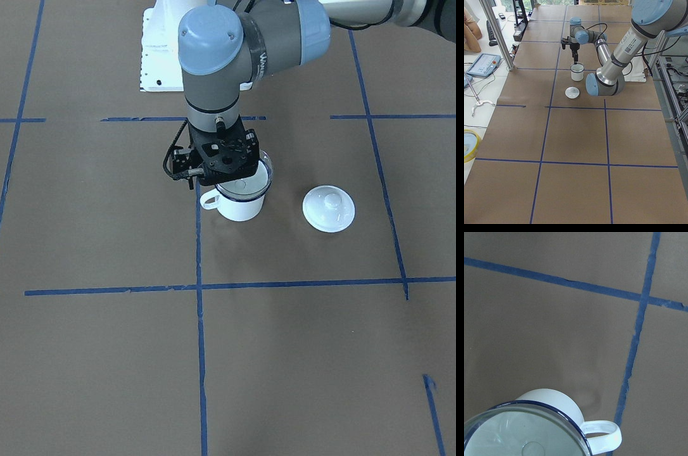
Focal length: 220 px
Is it the case that pixel (547, 289) is closer to the camera than pixel (613, 440)? True or false?
Answer:
False
From the camera, how far is pixel (482, 392)? Give it in centimetres. Digits only.
Answer:
27.1
Measure the straight-line distance from pixel (547, 289) to pixel (613, 440). Give it in centimetres. Digits only.
Answer:
18.6
how far away is pixel (589, 260) from the camera in this shot
Give it in centimetres. Digits only.
Answer:
27.1
For this image, is pixel (532, 374) less than 70 centimeters away from the camera? True or false?
Answer:
True
